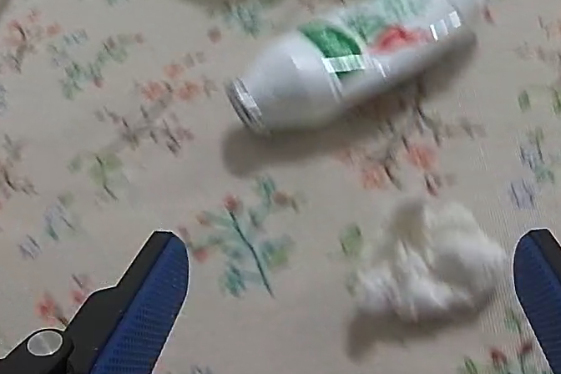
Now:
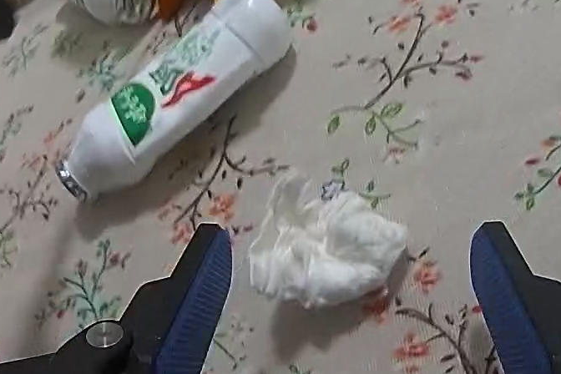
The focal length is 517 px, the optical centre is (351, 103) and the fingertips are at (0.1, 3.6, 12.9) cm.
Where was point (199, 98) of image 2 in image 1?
[415, 52]
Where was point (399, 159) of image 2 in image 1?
out of view
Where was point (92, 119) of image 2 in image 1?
[286, 50]
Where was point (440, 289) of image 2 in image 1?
out of view
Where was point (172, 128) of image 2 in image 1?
[386, 75]
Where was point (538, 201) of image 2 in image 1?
out of view
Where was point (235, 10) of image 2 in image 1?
out of view
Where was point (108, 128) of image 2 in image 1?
[310, 60]
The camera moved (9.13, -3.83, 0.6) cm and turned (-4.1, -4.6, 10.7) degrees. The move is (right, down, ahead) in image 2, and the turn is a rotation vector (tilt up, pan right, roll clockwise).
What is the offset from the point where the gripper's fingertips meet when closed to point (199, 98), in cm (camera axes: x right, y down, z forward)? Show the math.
In image 1: (415, 52)
Lens distortion: small
Corrected for the turn = (415, 52) rotated by (4.1, 4.6, -10.7) degrees = (444, -2)
Parallax in x = 444 - 199 = 245 px
Pixels from centre = 444 - 351 = 93 px
Depth = (focal length * move right - pixels from centre * move ahead) / parallax = (517 * 9.13 - 93 * 0.6) / 245 = (4720.21 - 55.8) / 245 = 4664.41 / 245 = 19.0 cm
Right of the camera ~ -5.8 cm
Down from the camera ~ -0.2 cm
From the fingertips = (right, down, depth) - fingertips = (-5.8, -0.2, 19.0) - (0.1, 3.6, 12.9) = (-5.9, -3.8, 6.1) cm
Would closing now pinch that exact spot? no
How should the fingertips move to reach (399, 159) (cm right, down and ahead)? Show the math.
In image 1: out of view, so can't triangulate
Depth by eye ~ 17.6 cm
Right of the camera = (x - centre x) * depth / focal length = (399 - 351) * 17.6 / 517 = 1.6 cm
Down from the camera = (y - centre y) * depth / focal length = (159 - 103) * 17.6 / 517 = 1.9 cm
From the fingertips = (right, down, depth) - fingertips = (1.6, 1.9, 17.6) - (0.1, 3.6, 12.9) = (1.5, -1.7, 4.7) cm
Would closing now pinch that exact spot? no
